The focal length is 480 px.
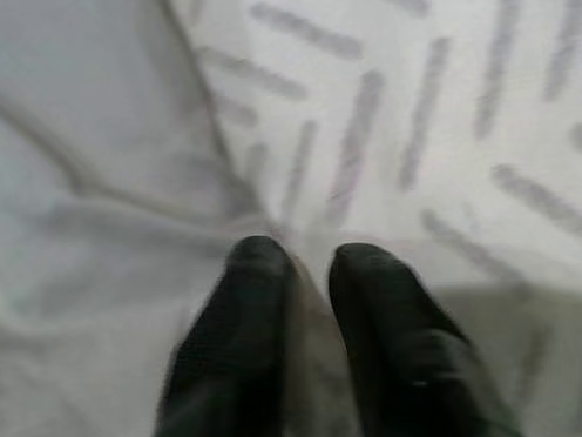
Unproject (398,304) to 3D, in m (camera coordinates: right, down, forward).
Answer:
(0.017, 0.013, 0.073)

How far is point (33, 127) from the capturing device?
123 millimetres

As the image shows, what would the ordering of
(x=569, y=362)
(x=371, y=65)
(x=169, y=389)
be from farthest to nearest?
(x=371, y=65)
(x=569, y=362)
(x=169, y=389)

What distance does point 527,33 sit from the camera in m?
0.100

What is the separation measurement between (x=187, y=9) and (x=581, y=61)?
9.4 cm

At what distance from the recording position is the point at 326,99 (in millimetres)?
113

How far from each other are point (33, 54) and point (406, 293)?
0.389ft

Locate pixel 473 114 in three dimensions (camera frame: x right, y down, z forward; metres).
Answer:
(0.039, -0.022, 0.102)

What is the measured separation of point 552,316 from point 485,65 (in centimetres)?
5.4

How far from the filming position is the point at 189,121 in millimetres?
121

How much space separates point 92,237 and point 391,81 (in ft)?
0.256

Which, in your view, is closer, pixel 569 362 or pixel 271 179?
pixel 569 362

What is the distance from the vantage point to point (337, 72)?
0.113 meters

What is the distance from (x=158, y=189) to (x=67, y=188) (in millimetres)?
23

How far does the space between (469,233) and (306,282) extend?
3.7 centimetres

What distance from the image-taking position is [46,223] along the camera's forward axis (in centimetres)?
11.2

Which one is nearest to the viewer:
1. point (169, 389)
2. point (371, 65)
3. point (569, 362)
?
point (169, 389)

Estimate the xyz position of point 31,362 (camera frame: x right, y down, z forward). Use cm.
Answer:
(-6.0, 3.3, 10.8)

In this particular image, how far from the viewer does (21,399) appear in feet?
0.354

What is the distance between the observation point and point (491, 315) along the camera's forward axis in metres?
0.096

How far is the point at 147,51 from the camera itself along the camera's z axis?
0.126 meters

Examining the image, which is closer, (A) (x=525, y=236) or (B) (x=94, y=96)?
(A) (x=525, y=236)
